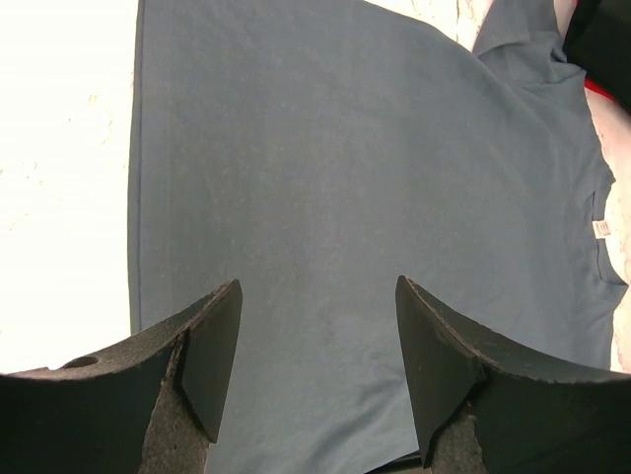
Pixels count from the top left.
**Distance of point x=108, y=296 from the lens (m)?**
0.285 m

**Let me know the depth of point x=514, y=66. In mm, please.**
504 mm

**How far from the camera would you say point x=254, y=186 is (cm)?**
34.0 cm

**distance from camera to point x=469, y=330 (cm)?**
9.3 cm

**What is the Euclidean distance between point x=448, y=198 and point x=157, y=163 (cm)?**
30.4 cm

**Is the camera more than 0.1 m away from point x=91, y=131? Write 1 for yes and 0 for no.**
1

